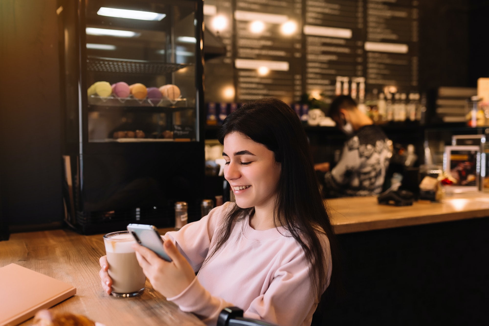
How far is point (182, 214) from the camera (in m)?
1.968
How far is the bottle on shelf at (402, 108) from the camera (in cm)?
486.3
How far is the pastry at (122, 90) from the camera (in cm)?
205.1
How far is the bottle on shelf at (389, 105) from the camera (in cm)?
486.7
